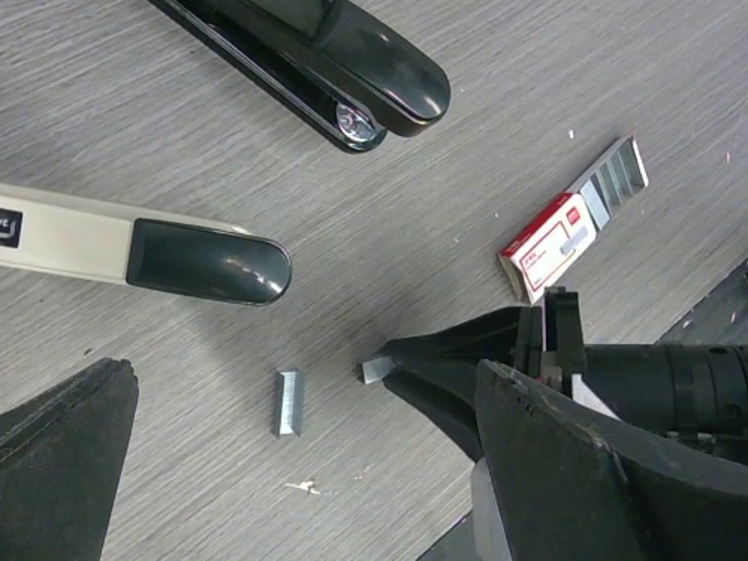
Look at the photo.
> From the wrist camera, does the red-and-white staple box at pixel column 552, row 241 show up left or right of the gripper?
right
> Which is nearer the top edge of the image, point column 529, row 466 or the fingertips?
the fingertips
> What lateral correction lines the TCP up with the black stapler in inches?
left by 0.3
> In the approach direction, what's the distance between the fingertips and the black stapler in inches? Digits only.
5.7
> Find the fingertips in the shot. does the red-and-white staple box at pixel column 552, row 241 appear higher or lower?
higher
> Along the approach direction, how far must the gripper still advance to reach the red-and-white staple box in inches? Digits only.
7.2
